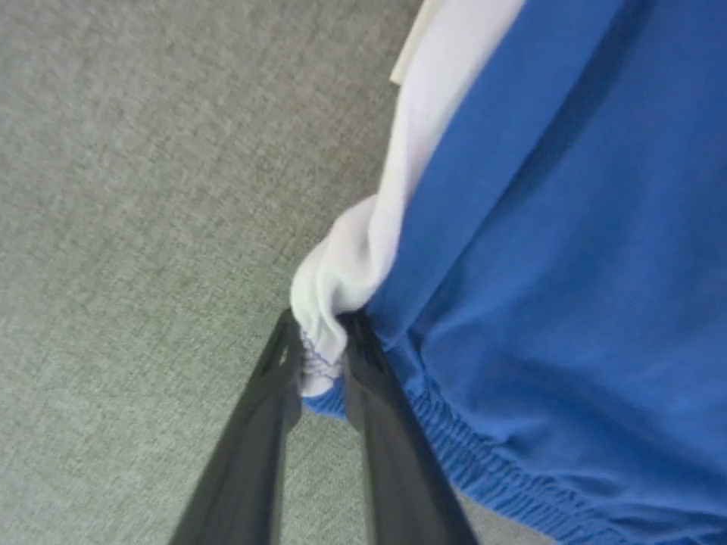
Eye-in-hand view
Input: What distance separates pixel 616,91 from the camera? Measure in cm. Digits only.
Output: 8.3
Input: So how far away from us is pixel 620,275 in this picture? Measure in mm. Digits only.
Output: 95
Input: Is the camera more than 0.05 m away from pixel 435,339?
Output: yes
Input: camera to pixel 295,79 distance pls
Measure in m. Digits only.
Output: 0.092
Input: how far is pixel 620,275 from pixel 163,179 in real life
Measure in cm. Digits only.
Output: 12.2
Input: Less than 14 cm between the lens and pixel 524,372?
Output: yes
